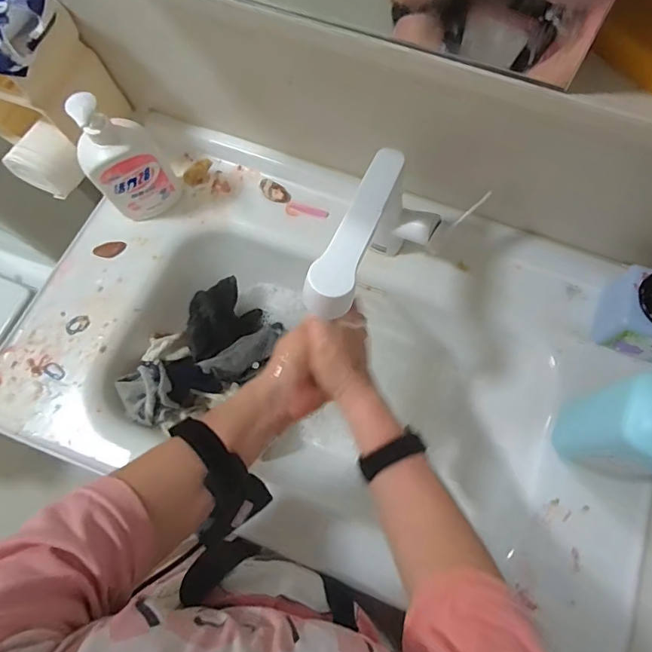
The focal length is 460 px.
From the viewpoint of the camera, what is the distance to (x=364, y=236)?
408 mm

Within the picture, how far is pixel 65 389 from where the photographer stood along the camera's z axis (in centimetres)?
61.3

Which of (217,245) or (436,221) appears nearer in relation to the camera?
(436,221)

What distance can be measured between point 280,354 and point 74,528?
20.8 cm

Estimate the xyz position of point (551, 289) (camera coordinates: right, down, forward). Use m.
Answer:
(0.312, -0.051, 0.599)

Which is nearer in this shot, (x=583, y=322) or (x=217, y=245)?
(x=583, y=322)

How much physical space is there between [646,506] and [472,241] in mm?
382

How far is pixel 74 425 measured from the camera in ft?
2.00

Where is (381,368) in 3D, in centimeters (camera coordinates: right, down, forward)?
(8.6, 6.1, 68.9)

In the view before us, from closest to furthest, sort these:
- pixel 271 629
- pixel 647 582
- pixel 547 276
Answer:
pixel 271 629 < pixel 647 582 < pixel 547 276

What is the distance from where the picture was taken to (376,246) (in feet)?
2.03

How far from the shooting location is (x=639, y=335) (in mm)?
498

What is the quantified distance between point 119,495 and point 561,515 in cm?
46.4

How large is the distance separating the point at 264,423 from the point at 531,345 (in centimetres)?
37.9

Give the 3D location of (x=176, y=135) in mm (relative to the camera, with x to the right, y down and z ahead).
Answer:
(-226, -294, 702)

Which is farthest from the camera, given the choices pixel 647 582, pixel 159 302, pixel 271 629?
pixel 159 302

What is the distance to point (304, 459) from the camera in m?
0.67

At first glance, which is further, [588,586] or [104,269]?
[104,269]

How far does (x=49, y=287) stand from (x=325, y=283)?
1.501 feet

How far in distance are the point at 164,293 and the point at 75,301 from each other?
111 millimetres

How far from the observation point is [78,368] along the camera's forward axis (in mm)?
621

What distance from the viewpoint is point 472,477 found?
0.63 meters

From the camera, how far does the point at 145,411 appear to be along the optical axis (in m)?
0.60
